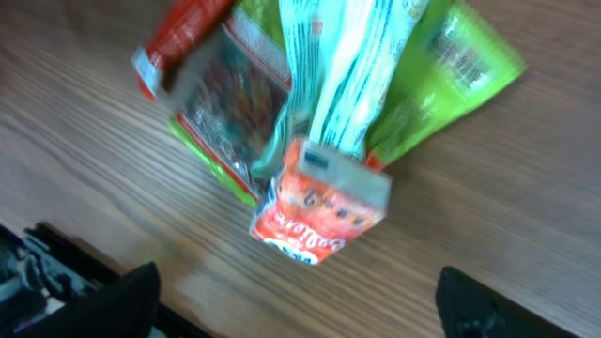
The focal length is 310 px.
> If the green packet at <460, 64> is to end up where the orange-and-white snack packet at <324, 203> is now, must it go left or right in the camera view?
Left.
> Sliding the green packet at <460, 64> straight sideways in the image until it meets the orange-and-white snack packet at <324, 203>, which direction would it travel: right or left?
Left.
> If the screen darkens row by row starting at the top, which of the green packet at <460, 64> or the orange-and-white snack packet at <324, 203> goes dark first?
The green packet.
